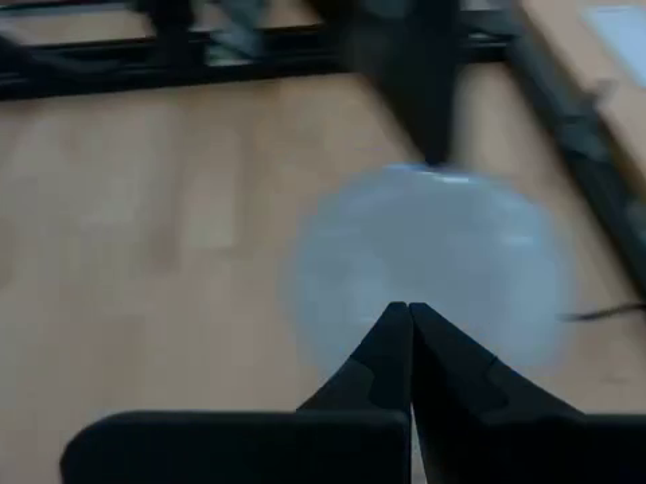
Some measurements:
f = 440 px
Prompt: Report the depth value at point (195, 98). Measure in cm.
Response: About 48.7 cm.

Prompt: Which is the more faraway one, point (431, 440) or point (273, 209)?
Response: Point (273, 209).

Prompt: I want to know how far point (323, 391) is from the camera. Measure in cm.
Response: About 6.5 cm.

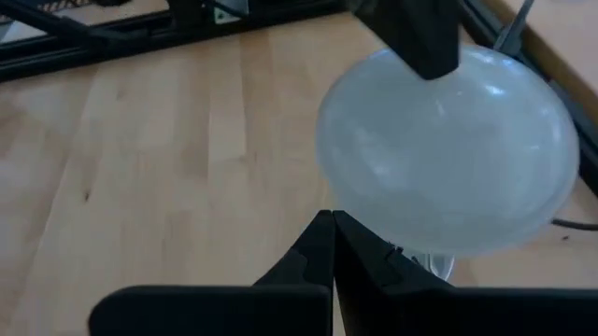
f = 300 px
Prompt: Report the depth value at point (86, 67). Measure in cm.
Response: About 45.2 cm.

Prompt: I want to know how far point (564, 25) is from the camera. Measure in cm.
Response: About 38.1 cm.

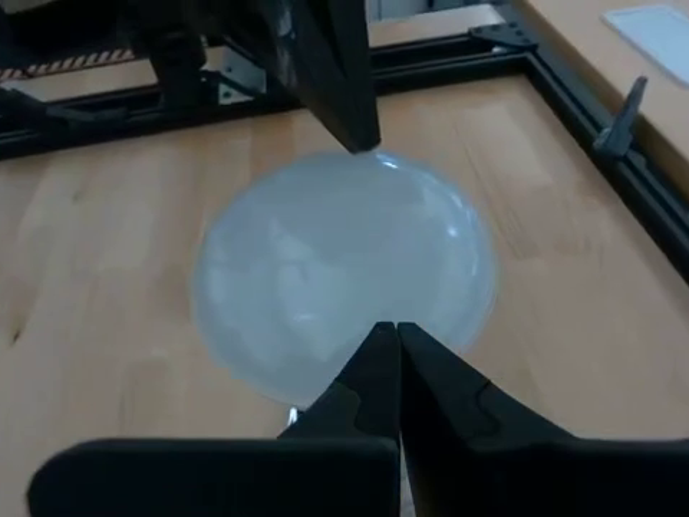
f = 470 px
Prompt: Report the depth value at point (658, 276). Measure in cm.
Response: About 31.9 cm.

Prompt: I want to know how far point (501, 437) is from the camera. Measure in cm.
Response: About 5.8 cm.

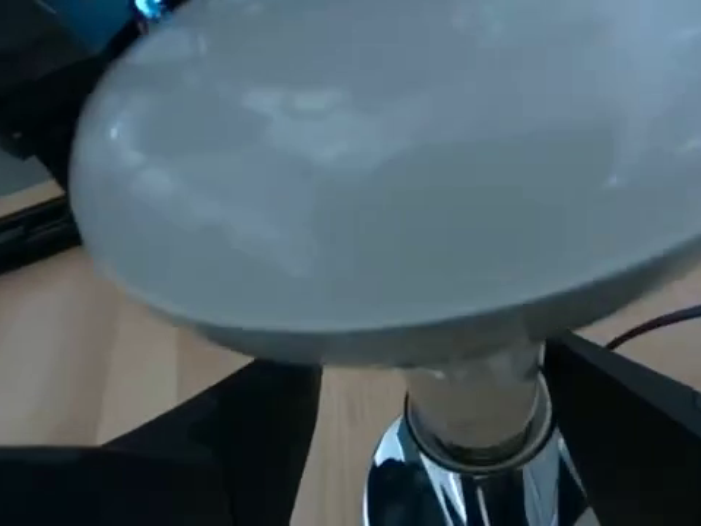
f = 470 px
Prompt: Report the depth value at point (94, 355). Measure in cm.
Response: About 31.0 cm.

Prompt: I want to know how far point (66, 440) is from the camera. Measure in cm.
Response: About 26.1 cm.

